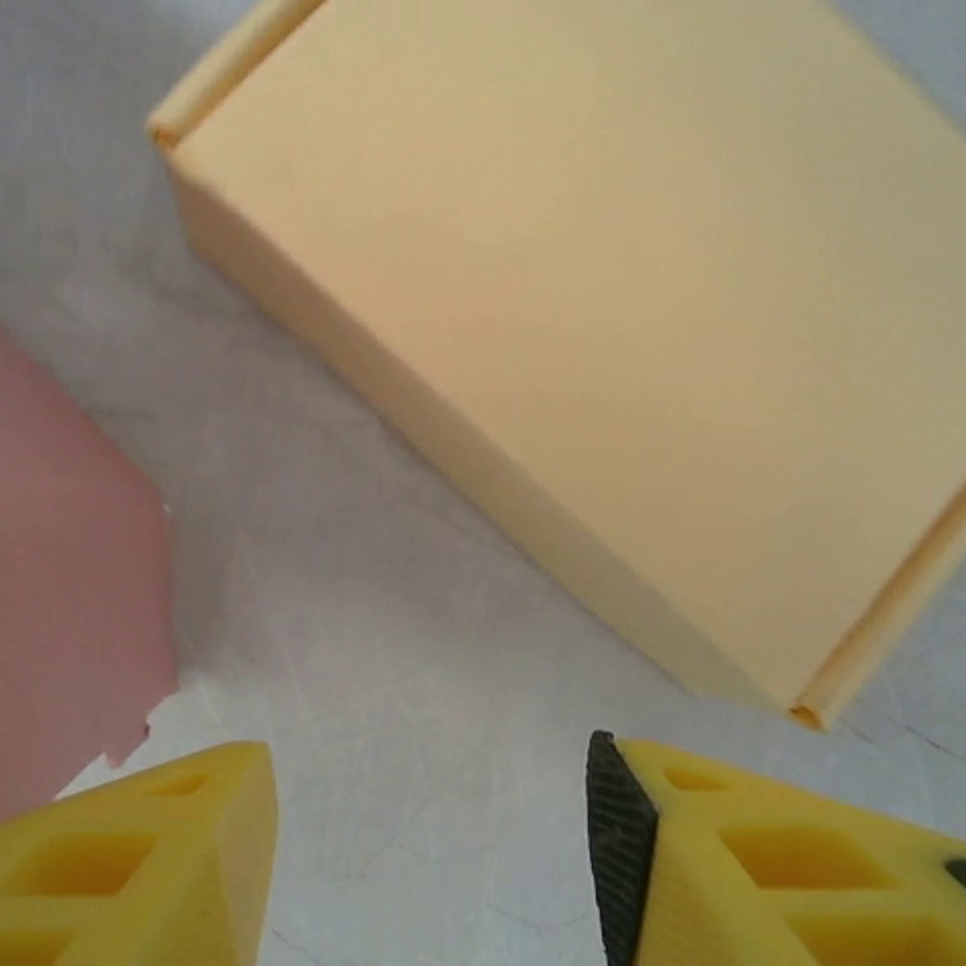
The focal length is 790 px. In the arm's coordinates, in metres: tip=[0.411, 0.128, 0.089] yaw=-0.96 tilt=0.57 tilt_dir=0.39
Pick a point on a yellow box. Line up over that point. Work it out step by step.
Yellow box: pixel (634, 302)
Where the gripper would land: (386, 687)
Offset right in the image: about 0.039 m
Offset up in the image: about 0.070 m
Image right, in the arm's axes = (cos(yaw), sin(yaw)) = (cos(-0.96), sin(-0.96)) = (0.574, -0.819)
Image up, in the arm's axes = (-sin(yaw), cos(yaw)) = (0.819, 0.574)
Move = offset right * image right + offset up * image up = 0.039 * (0.574, -0.819) + 0.070 * (0.819, 0.574) = (0.080, 0.008) m
Goal = tip + move = (0.411, 0.128) + (0.080, 0.008) = (0.491, 0.136) m
Length of the move = sqrt(0.080^2 + 0.008^2) = 0.080 m
Lined up before the move (within 0.02 m)? 0.080 >= 0.02, so no
